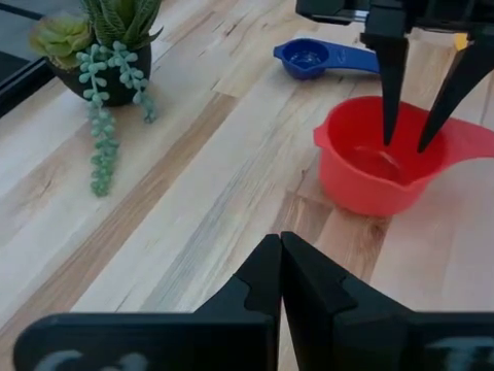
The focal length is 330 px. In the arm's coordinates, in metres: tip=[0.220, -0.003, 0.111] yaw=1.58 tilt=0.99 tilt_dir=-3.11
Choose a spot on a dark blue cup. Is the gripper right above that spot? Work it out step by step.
Dark blue cup: pixel (320, 57)
Where the gripper would land: (270, 339)
Gap right in the image ≈ 0.064 m
Gap up in the image ≈ 0.275 m
Image right, in the arm's axes = (cos(yaw), sin(yaw)) = (cos(1.58), sin(1.58)) = (-0.009, 1.000)
Image up, in the arm's axes = (-sin(yaw), cos(yaw)) = (-1.000, -0.009)
Move = gap right × image right + gap up × image up = 0.064 × (-0.009, 1.000) + 0.275 × (-1.000, -0.009) = (-0.276, 0.062) m
New position = tip + move = (0.220, -0.003) + (-0.276, 0.062) = (-0.056, 0.059) m
Distance to move = √((-0.276)² + 0.062²) = 0.283 m
Lined up (within 0.02 m)? 0.283 ≥ 0.02, so no
